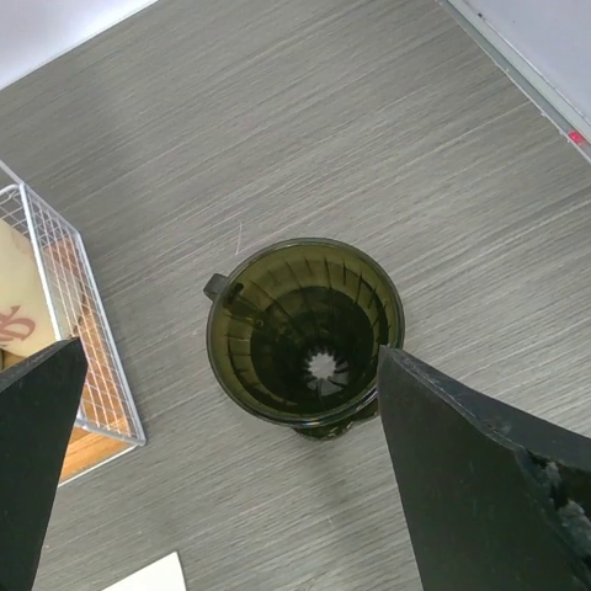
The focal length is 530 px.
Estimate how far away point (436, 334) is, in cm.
34.2
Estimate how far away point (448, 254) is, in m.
0.360
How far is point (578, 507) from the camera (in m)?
0.062
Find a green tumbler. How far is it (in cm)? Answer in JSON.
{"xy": [308, 313], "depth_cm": 33.5}
